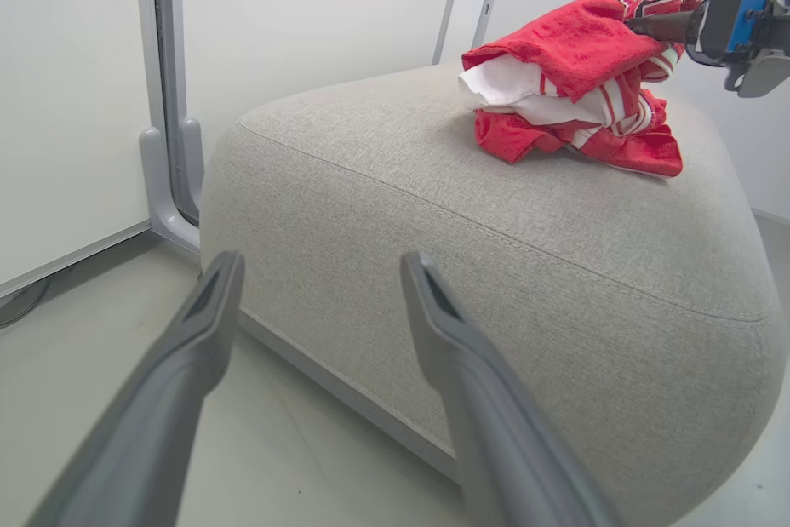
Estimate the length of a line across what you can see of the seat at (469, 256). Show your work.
Real span ≈ 53.1 cm
Endpoints: (207, 167), (785, 364)
Apparent span = √((785 − 207)² + (364 − 167)²) = 611 px
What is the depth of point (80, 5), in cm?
50.8
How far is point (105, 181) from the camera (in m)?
0.64
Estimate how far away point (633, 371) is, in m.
0.27
